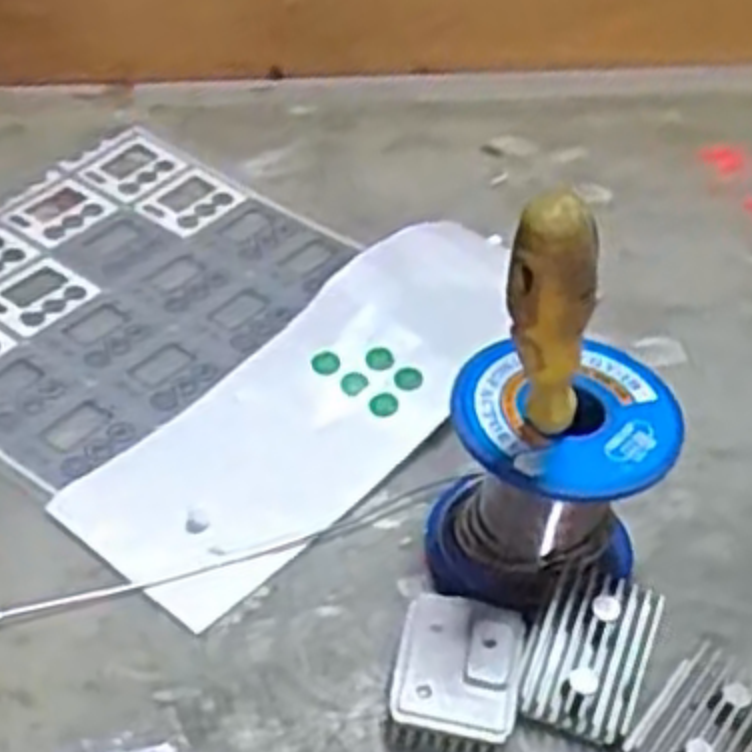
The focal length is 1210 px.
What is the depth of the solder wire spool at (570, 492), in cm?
35.5
